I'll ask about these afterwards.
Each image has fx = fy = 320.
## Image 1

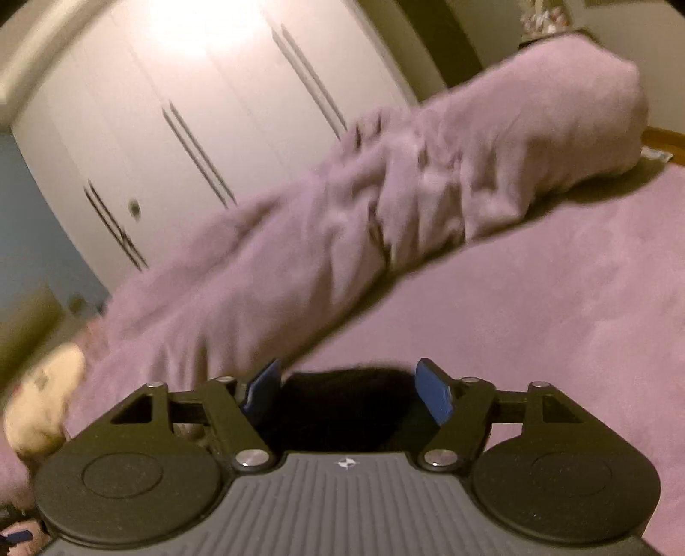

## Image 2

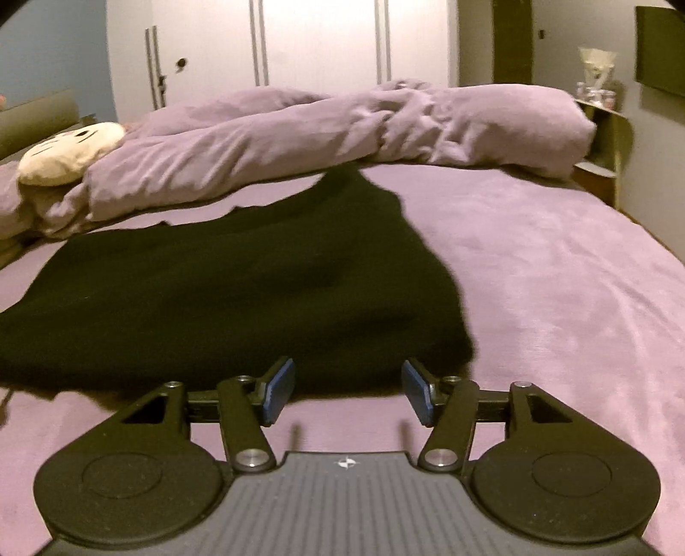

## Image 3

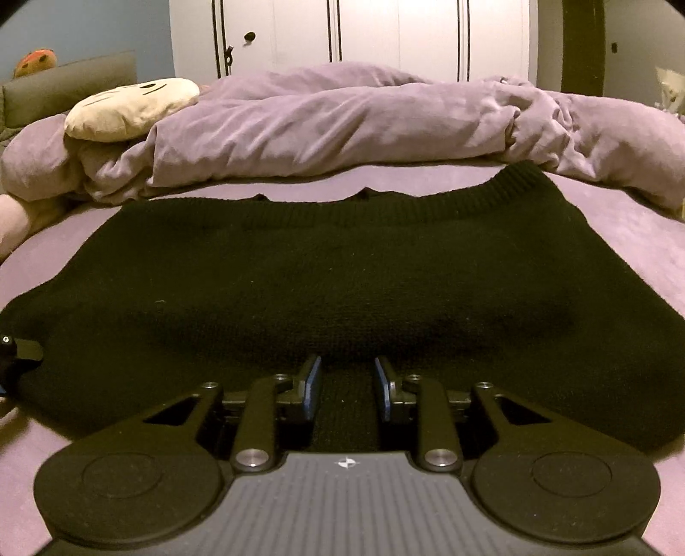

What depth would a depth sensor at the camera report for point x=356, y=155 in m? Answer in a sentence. Its depth is about 0.48 metres.
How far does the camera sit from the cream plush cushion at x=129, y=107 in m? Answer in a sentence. That's 0.43 metres.
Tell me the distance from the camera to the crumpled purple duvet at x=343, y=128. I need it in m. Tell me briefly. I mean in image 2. Estimated at 0.56 metres.
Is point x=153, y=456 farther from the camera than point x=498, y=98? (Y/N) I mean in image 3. N
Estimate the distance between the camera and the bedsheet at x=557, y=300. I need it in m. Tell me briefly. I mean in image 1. Roughly 0.24 metres from the viewpoint.
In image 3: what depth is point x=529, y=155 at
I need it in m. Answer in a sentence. Point x=529, y=155 sits about 0.47 metres away.
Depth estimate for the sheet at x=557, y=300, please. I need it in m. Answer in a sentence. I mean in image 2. It's about 0.26 metres away.
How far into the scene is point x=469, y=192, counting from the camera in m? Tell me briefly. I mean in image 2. About 0.46 metres.
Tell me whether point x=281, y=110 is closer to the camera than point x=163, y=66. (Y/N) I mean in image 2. Y
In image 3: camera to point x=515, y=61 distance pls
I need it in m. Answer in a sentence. It's about 1.39 metres away.
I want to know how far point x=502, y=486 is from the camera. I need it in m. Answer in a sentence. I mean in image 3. It's roughly 0.05 metres from the lens.
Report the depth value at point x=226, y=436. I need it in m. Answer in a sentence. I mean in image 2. It's 0.06 metres away.
